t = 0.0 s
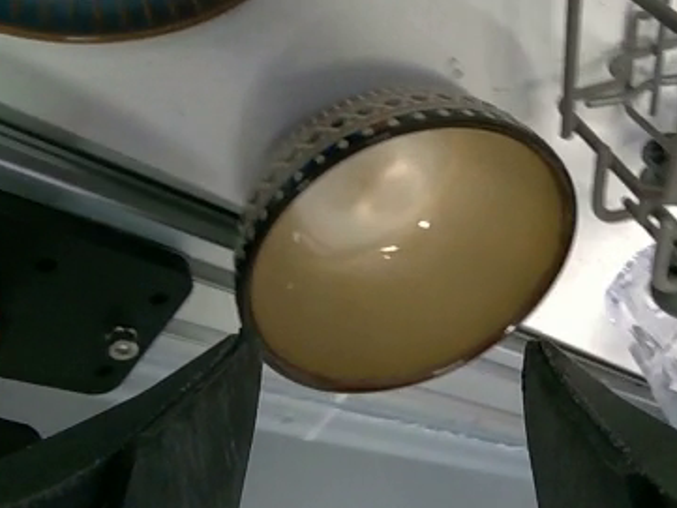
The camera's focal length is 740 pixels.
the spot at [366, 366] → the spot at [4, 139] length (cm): 13.7
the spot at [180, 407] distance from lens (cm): 10.6
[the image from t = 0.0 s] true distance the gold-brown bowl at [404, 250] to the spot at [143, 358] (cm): 11.4
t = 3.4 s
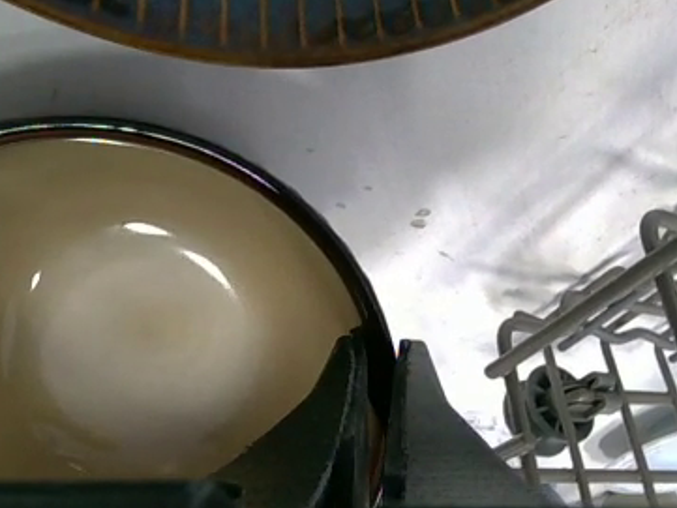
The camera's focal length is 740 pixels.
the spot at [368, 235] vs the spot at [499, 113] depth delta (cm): 3.9
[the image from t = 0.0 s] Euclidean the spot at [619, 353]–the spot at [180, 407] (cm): 36.6
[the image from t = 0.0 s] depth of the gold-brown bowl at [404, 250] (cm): 27.9
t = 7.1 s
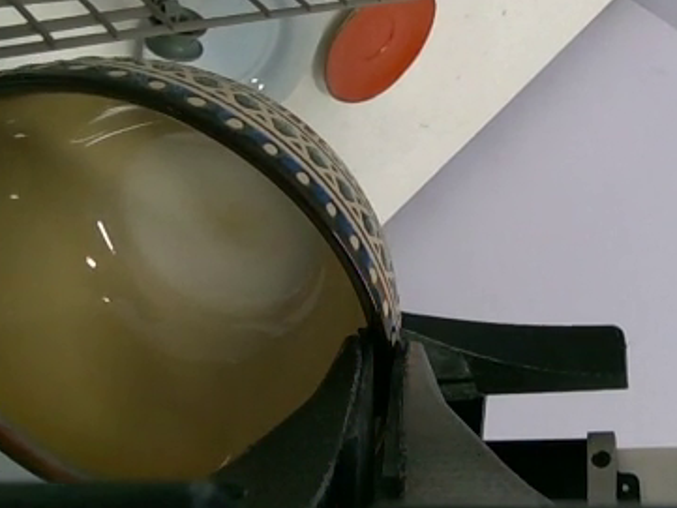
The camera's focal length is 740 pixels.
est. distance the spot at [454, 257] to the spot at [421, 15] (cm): 37.6
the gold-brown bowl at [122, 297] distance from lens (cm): 19.4
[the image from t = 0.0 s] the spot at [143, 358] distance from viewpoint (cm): 30.3
